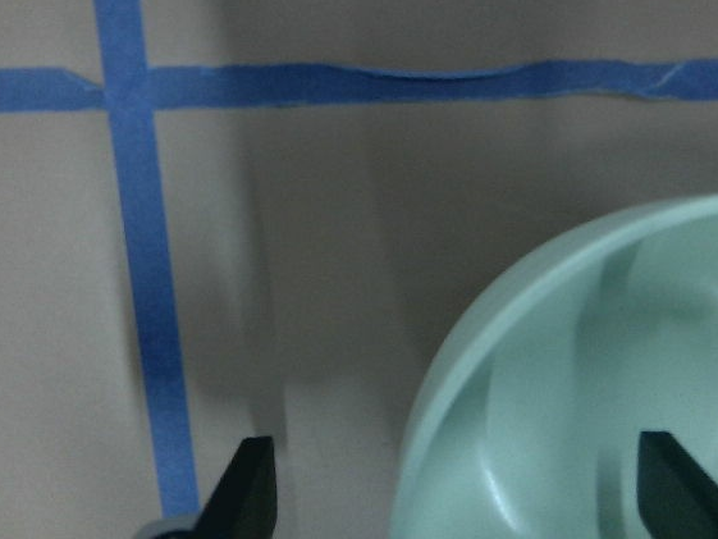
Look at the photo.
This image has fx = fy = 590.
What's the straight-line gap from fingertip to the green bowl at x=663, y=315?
roughly 2.6in

